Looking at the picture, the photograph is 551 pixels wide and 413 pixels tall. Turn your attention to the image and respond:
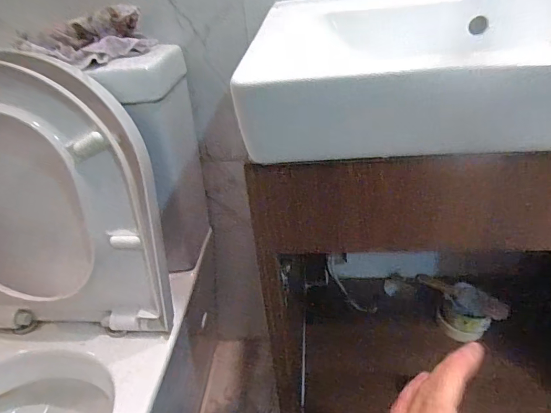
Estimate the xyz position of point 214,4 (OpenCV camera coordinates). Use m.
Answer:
(-0.103, -0.337, 0.675)

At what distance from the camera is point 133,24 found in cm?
63.3

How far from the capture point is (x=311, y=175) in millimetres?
885

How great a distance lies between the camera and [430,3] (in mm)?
526

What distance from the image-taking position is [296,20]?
513 mm

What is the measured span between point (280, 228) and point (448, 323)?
378 millimetres

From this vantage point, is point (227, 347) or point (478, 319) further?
point (227, 347)

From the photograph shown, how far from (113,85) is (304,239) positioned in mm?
504

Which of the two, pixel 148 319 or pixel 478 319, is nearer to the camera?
pixel 148 319

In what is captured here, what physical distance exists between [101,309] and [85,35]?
1.384 ft

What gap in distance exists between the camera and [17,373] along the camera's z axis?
663mm

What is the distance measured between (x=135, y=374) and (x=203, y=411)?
41.5 cm

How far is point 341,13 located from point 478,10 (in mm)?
171

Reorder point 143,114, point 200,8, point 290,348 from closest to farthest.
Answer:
point 143,114 < point 200,8 < point 290,348

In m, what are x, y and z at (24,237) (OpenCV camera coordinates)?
(-0.462, 0.057, 0.743)

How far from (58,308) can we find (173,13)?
20.37 inches

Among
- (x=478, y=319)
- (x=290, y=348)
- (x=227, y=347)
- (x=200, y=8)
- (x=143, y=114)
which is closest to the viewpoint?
(x=143, y=114)

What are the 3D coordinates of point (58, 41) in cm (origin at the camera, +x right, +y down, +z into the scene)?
(-32.6, -24.8, 60.2)

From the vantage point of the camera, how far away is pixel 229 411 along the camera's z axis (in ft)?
3.135

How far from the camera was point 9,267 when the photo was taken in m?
0.700

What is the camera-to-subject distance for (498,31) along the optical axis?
527 mm

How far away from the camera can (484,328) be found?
0.749 meters

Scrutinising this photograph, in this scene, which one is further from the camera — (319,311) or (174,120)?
(319,311)
